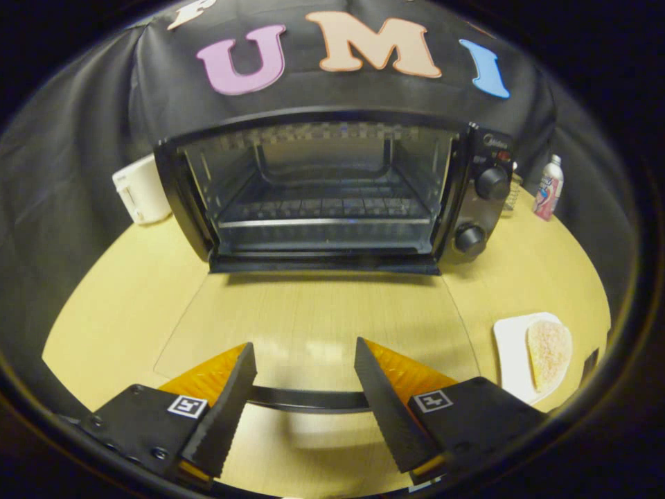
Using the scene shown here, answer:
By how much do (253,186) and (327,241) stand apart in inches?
6.29

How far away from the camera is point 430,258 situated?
0.246 meters

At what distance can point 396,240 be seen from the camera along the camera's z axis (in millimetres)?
246

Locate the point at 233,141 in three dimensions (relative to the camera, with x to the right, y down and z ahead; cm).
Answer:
(-7.7, -10.2, 15.3)

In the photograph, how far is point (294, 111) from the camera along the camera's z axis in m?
0.138

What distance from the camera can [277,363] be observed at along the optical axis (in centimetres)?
17.4

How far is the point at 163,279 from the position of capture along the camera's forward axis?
24.3 centimetres

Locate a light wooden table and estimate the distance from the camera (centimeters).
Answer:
(122, 305), 20.0 centimeters

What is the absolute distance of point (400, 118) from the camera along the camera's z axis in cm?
14.2

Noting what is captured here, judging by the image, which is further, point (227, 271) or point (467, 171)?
point (227, 271)

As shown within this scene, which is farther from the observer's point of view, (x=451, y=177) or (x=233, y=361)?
(x=451, y=177)

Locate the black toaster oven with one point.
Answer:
(330, 194)

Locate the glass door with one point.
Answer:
[316,326]

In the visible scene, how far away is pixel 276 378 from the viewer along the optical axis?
0.531 feet

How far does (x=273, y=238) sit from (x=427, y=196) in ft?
0.599

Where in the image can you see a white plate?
(514,353)

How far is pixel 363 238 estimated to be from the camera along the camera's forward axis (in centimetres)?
24.4

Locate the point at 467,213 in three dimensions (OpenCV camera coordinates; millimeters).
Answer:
(136, -42, 195)

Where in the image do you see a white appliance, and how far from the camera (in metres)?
(140, 188), 0.309 metres

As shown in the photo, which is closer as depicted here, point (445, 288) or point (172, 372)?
point (172, 372)

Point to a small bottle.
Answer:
(549,187)

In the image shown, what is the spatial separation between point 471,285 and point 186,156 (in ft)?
1.154

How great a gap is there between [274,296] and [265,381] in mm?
105
